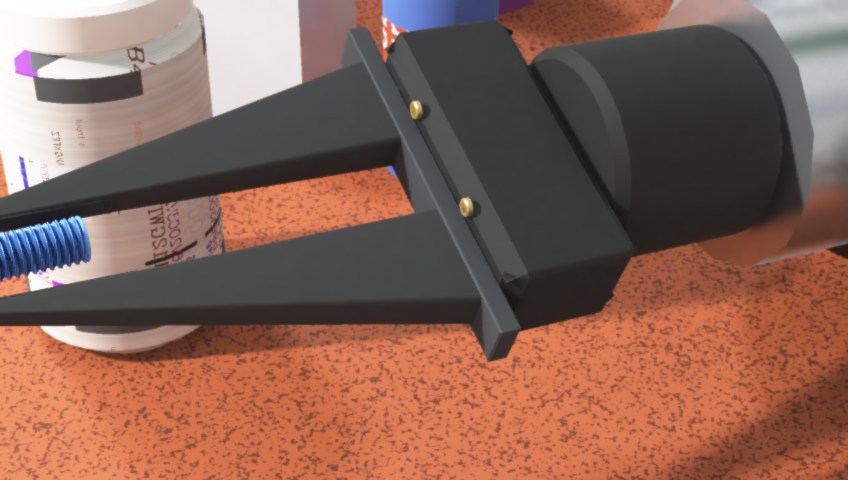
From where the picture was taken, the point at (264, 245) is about 35 cm away.
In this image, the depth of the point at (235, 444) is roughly 44 cm.
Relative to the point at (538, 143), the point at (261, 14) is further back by 18 cm.
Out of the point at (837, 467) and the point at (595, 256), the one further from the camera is the point at (837, 467).
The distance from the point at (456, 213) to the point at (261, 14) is 22 cm.
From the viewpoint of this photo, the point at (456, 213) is 37 cm away.
